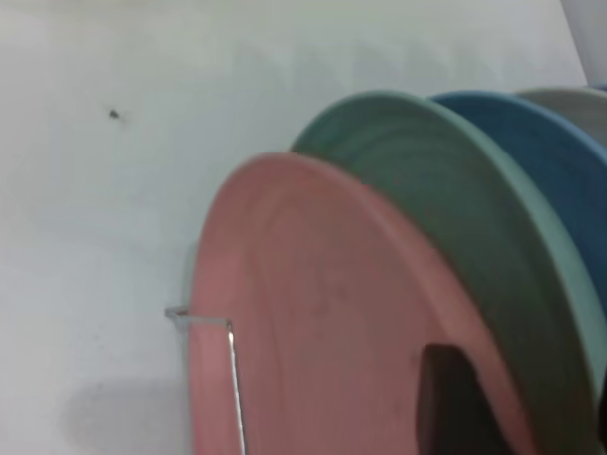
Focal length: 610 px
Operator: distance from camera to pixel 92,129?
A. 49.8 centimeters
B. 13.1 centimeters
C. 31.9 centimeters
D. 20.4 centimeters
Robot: C
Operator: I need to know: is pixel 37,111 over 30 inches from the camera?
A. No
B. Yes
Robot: A
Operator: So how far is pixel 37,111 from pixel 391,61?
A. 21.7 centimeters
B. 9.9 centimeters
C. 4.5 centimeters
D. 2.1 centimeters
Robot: A
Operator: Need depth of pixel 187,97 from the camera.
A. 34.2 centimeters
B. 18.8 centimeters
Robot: A
